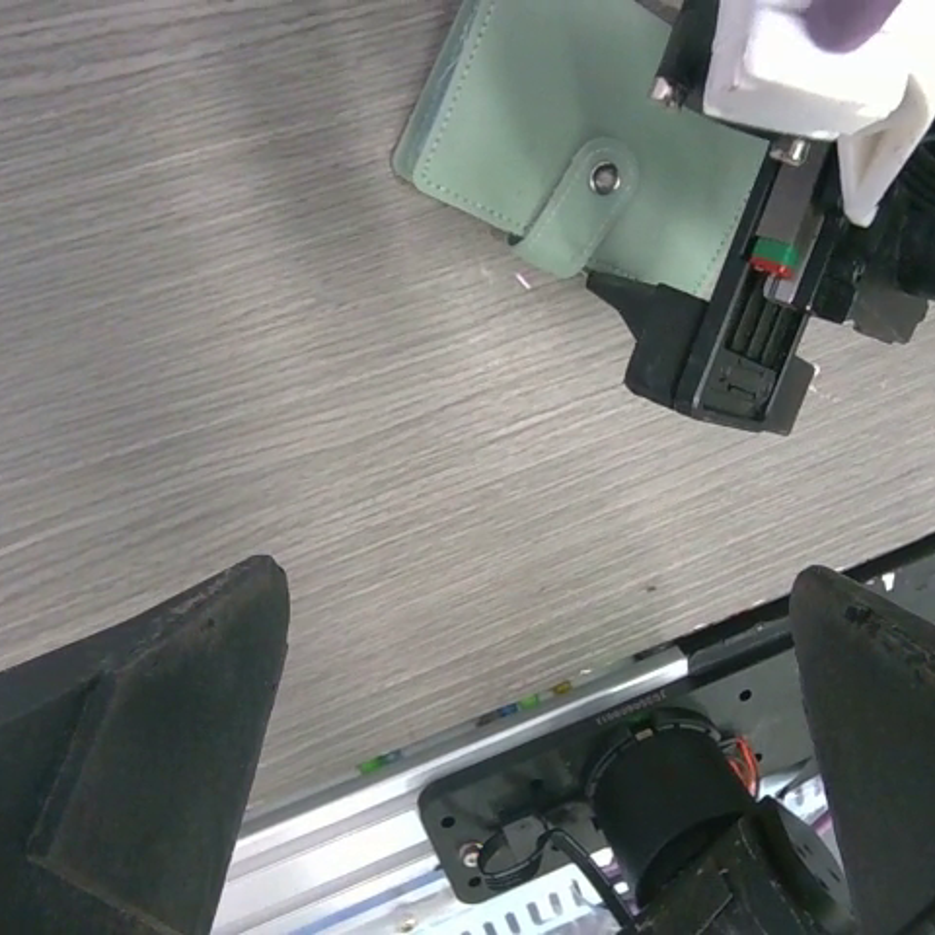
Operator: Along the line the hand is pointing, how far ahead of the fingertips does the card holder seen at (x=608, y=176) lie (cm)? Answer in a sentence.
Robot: The forward distance from the fingertips along the gripper's axis to the card holder seen at (x=608, y=176) is 16.6 cm.
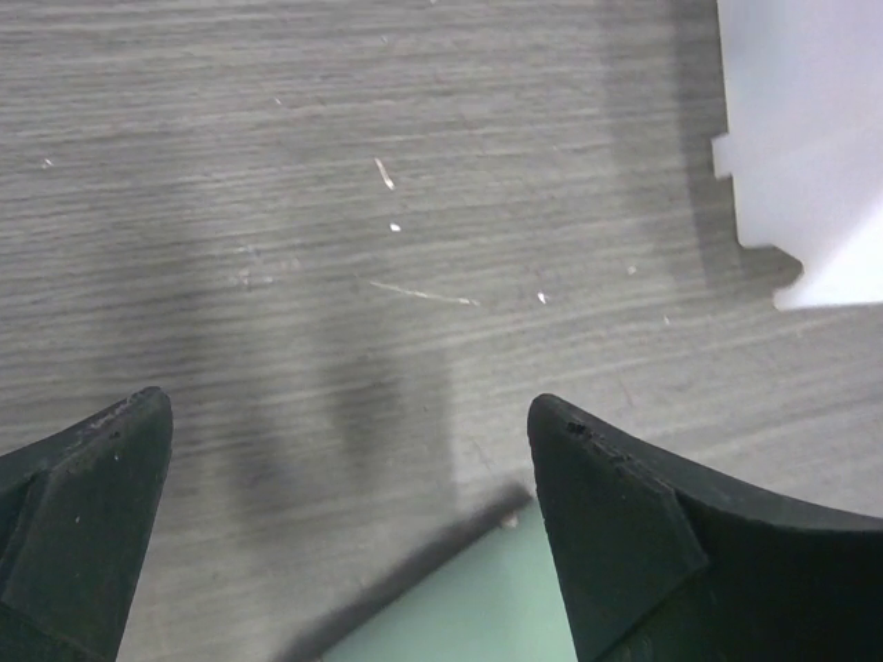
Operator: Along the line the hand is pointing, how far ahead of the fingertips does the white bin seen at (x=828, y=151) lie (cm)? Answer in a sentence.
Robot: The forward distance from the fingertips along the gripper's axis to the white bin seen at (x=828, y=151) is 6.9 cm.
